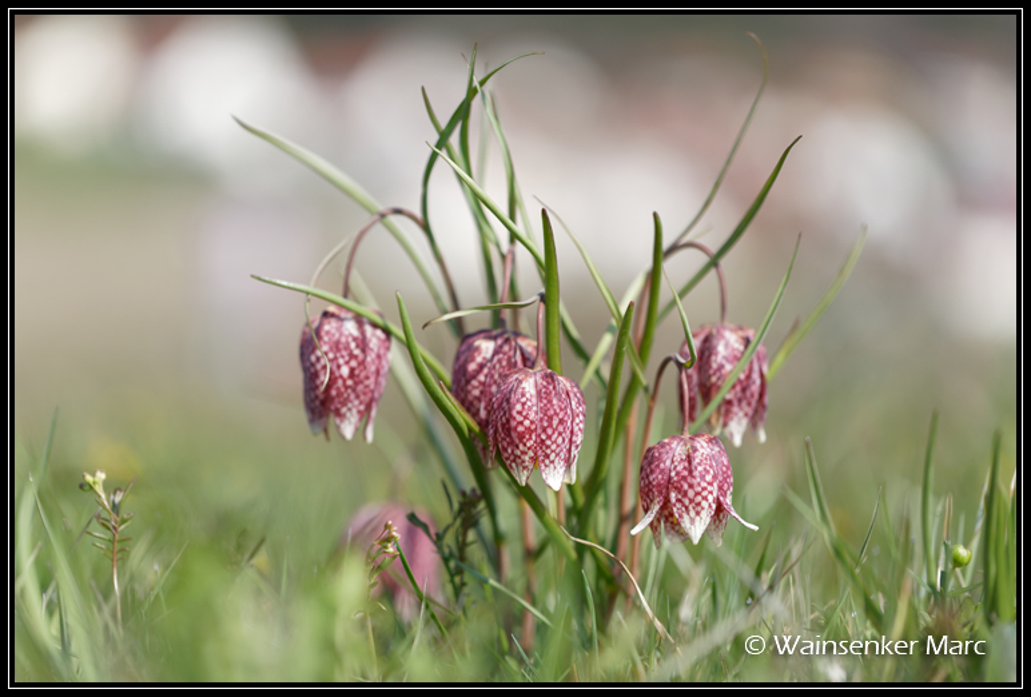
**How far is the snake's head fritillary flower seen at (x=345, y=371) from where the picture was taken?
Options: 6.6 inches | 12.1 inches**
12.1 inches

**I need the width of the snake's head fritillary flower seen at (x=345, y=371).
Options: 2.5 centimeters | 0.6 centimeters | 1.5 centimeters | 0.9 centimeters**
2.5 centimeters

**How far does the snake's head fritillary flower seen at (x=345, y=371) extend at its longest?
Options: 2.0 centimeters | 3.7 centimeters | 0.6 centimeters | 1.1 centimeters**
3.7 centimeters

